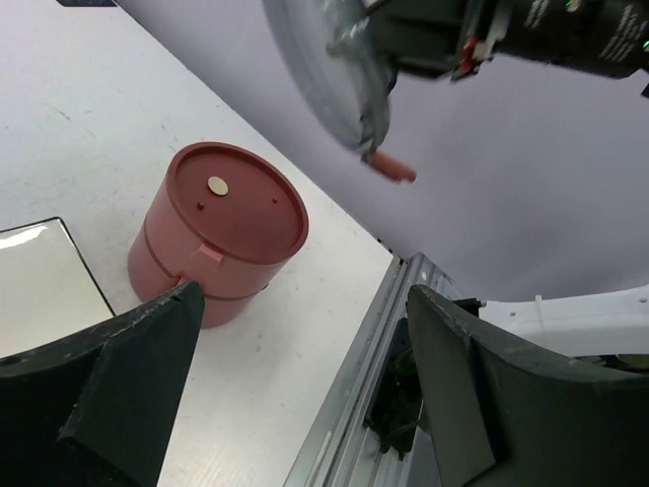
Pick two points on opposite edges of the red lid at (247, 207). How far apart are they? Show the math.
Physical size ≈ 14.1 cm
Opposite edges: (168, 168), (306, 237)
Size in the image = √((306 − 168)² + (237 − 168)²) = 154 px
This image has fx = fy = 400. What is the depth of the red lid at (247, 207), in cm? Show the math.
Depth = focal length × physical size / size in the image = 400 × 14.1 / 154 = 36.6 cm
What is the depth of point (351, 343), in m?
0.54
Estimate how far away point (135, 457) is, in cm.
9.8
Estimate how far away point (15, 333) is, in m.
0.32
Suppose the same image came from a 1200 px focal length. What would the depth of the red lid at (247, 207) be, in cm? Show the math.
Depth = focal length × physical size / size in the image = 1200 × 14.1 / 154 = 109.9 cm
